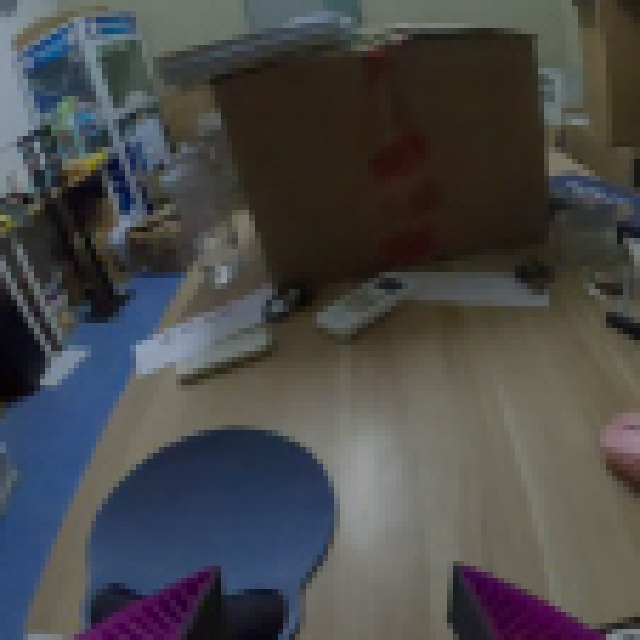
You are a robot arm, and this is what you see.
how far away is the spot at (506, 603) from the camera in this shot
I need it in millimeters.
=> 114mm.
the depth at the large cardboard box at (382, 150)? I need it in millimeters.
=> 594mm.
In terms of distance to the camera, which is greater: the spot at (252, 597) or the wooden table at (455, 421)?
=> The wooden table at (455, 421).
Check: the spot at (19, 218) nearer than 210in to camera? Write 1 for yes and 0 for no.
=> 1
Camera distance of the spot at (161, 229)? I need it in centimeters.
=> 280.1cm.
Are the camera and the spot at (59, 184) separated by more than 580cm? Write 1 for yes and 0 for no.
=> 0
